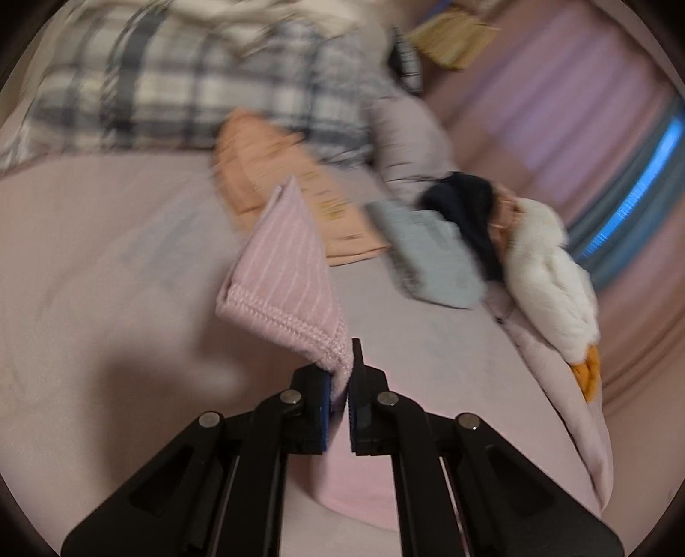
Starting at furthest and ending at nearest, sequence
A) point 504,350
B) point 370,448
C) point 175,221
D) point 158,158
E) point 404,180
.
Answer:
point 404,180, point 504,350, point 158,158, point 175,221, point 370,448

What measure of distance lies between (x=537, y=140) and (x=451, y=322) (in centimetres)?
123.5

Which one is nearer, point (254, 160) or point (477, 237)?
point (254, 160)

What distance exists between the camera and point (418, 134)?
57.2 cm

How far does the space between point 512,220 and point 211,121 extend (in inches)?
22.85

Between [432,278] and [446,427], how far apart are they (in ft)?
1.056

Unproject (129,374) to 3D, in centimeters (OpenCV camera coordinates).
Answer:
(-12.9, 5.7, 11.1)

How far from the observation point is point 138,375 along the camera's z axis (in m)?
0.115

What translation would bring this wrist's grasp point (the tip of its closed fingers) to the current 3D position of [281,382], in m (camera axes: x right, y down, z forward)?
(-0.045, 0.039, 0.046)

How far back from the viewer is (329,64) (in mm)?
343

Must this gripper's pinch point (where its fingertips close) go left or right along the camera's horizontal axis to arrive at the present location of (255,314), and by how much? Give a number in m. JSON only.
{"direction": "left", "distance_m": 0.025}

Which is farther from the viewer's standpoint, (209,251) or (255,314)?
(209,251)

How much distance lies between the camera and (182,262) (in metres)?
0.185

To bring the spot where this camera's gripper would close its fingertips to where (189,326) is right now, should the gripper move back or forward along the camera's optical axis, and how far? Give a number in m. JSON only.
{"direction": "forward", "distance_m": 0.029}

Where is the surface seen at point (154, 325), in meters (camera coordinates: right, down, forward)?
(-0.127, 0.031, 0.141)

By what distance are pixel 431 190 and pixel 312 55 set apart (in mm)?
384

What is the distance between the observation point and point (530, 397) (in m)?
0.417

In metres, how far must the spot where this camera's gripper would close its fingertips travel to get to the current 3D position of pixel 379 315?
0.171

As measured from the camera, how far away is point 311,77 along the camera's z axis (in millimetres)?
324

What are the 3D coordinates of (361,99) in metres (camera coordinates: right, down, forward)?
(0.038, -0.387, 0.467)

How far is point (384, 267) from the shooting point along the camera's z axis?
0.373 metres

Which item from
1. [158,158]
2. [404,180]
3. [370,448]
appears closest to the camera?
[370,448]

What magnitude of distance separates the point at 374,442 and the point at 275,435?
0.027m

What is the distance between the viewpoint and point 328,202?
13.00 inches

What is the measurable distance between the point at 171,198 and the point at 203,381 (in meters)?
0.183

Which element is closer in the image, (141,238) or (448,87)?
(141,238)

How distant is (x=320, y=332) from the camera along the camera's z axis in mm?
84
